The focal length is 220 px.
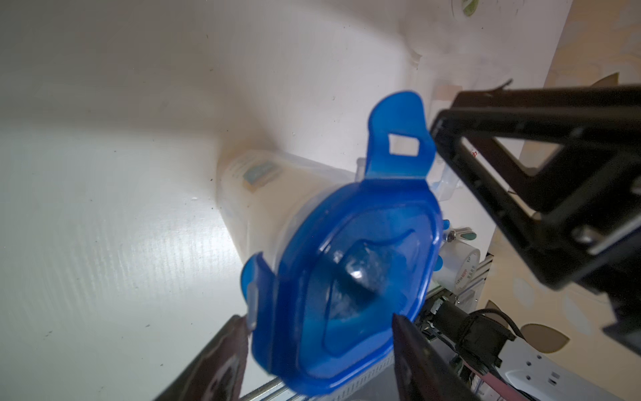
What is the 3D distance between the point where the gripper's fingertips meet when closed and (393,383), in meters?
0.529

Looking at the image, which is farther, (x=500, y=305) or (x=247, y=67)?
(x=500, y=305)

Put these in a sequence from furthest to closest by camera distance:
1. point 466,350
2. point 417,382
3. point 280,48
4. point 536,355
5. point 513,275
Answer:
1. point 513,275
2. point 466,350
3. point 536,355
4. point 280,48
5. point 417,382

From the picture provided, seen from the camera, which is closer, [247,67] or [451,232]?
[247,67]

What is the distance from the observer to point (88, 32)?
12.2 centimetres

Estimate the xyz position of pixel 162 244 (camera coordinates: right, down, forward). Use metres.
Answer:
(-0.121, 0.032, 0.172)

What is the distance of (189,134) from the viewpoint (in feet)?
0.527

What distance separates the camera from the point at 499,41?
34.8cm

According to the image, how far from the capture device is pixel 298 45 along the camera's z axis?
0.184 metres

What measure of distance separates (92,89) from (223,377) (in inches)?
6.34

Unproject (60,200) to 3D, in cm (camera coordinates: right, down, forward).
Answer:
(-15.7, 0.1, 13.5)

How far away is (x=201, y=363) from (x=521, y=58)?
59.5 centimetres

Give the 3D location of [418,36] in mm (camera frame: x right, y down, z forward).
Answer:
(112, -172, 253)

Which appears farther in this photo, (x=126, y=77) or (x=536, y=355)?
(x=536, y=355)

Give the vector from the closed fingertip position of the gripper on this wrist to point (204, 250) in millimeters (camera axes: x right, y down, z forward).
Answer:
(-98, -9, 96)

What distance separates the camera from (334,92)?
21.4cm

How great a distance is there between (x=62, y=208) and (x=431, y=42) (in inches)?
14.43

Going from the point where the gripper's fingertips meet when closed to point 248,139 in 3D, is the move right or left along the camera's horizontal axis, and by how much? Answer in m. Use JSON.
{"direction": "left", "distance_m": 0.059}

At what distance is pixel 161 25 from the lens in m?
0.137

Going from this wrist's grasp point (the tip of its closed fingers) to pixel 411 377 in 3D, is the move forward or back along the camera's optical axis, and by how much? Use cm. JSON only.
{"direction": "back", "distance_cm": 2.0}

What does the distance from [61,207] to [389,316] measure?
7.80 inches

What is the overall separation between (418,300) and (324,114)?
167 millimetres

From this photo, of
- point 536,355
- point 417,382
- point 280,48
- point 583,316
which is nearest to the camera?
point 417,382

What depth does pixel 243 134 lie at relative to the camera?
0.181m

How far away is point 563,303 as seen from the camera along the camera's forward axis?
0.560m

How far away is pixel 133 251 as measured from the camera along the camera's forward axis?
16.3cm

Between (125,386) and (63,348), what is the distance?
6.0cm
